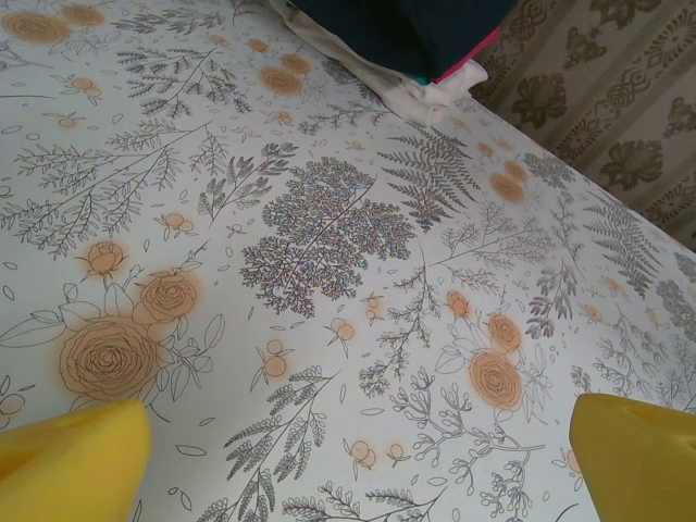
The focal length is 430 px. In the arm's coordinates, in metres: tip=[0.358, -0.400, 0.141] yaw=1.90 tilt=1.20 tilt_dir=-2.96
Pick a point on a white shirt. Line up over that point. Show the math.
White shirt: pixel (435, 97)
Spot straight below the gripper: (259, 517)
Gap right in the image ≈ 0.117 m
Gap up in the image ≈ 0.360 m
Image right, in the arm's axes = (cos(yaw), sin(yaw)) = (cos(1.90), sin(1.90)) = (-0.323, 0.946)
Image up, in the arm's axes = (-sin(yaw), cos(yaw)) = (-0.946, -0.323)
Move = gap right × image right + gap up × image up = 0.117 × (-0.323, 0.946) + 0.360 × (-0.946, -0.323) = (-0.378, -0.006) m
Target = tip + move = (0.358, -0.400) + (-0.378, -0.006) = (-0.020, -0.406) m
Distance to move = √((-0.378)² + (-0.006)²) = 0.378 m
Lined up before moving (within 0.02 m)? 0.378 ≥ 0.02, so no
